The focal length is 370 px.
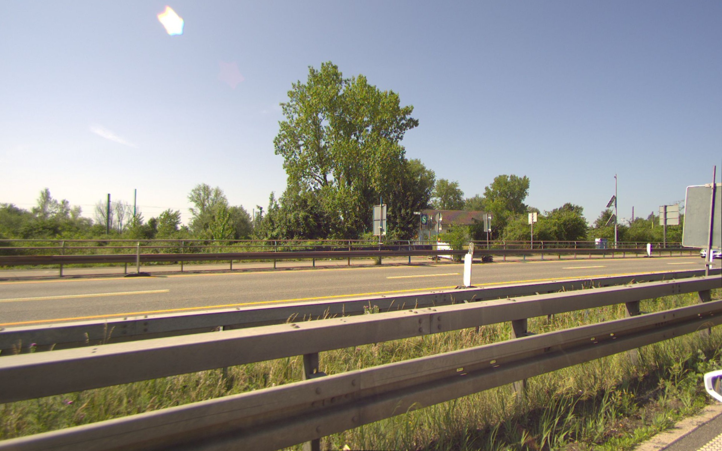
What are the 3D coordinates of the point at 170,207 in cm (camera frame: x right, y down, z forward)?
(-2934, -297, 5613)

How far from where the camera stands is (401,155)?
27968 mm

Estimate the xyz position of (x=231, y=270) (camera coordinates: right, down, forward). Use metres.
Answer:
(-5.46, 1.69, 15.27)

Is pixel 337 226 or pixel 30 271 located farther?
pixel 337 226

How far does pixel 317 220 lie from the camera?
90.2 feet

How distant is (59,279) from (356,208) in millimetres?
22308

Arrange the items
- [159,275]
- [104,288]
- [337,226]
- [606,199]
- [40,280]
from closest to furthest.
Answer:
[104,288]
[40,280]
[159,275]
[337,226]
[606,199]

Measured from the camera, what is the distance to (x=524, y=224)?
113 ft

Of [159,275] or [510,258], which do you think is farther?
[510,258]

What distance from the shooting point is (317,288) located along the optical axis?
11264mm

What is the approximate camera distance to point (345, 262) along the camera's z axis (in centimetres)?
1937

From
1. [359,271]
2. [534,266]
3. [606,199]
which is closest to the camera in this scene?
[359,271]

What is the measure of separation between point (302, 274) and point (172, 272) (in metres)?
5.00

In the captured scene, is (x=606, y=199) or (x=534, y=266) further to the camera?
(x=606, y=199)

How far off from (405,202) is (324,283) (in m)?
17.7

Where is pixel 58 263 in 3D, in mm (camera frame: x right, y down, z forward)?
(-13300, 1477, 16145)

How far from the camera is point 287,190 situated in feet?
87.5

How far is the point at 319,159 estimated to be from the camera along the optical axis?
129 ft

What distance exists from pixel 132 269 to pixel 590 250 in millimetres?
36100

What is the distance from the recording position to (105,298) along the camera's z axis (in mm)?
9344

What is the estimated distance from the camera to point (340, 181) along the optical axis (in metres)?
32.8

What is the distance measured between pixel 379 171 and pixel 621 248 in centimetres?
2905

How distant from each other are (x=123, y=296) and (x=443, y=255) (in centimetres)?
1967
